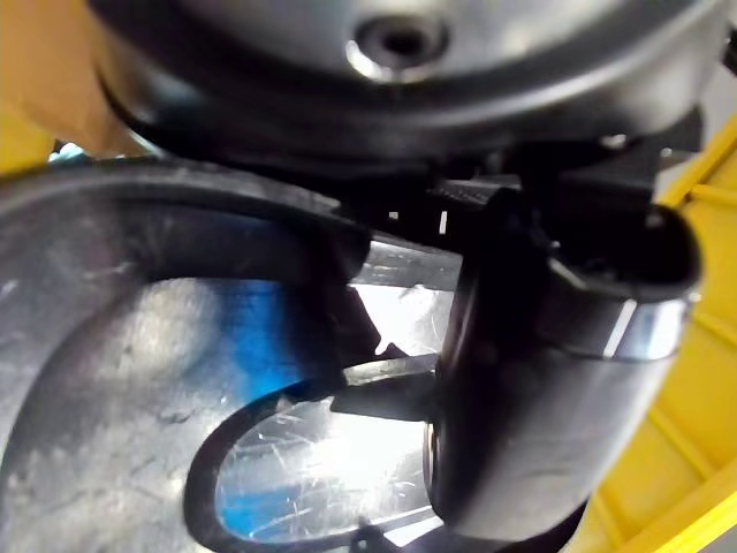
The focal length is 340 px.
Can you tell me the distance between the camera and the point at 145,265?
6.1 cm

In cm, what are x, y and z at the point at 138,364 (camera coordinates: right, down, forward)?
(-5.0, 1.3, 7.1)

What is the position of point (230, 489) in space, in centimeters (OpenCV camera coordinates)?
(-4.5, 5.6, 10.1)

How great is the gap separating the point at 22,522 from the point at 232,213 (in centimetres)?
6.6

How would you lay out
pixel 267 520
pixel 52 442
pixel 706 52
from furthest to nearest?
1. pixel 267 520
2. pixel 52 442
3. pixel 706 52

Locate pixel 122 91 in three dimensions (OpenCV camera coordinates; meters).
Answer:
(-0.038, -0.031, 0.050)

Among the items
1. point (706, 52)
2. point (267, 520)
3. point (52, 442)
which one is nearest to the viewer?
point (706, 52)

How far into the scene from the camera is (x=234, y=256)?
0.066 meters

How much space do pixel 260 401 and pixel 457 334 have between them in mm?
57

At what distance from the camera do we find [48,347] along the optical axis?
56 millimetres

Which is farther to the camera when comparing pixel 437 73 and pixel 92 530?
pixel 92 530

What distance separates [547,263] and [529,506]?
1.92 inches

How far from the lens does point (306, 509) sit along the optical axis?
0.389 feet

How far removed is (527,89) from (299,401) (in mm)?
87

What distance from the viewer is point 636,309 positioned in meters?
0.043

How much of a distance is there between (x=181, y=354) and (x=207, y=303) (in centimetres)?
1.4

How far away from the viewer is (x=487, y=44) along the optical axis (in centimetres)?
4.3

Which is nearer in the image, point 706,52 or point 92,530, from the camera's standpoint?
point 706,52

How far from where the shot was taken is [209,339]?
3.02 inches

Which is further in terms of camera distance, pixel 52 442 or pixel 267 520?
pixel 267 520

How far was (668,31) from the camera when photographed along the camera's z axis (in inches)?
1.46

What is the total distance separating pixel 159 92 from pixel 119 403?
0.061 m

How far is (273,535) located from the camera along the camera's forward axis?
4.63 inches
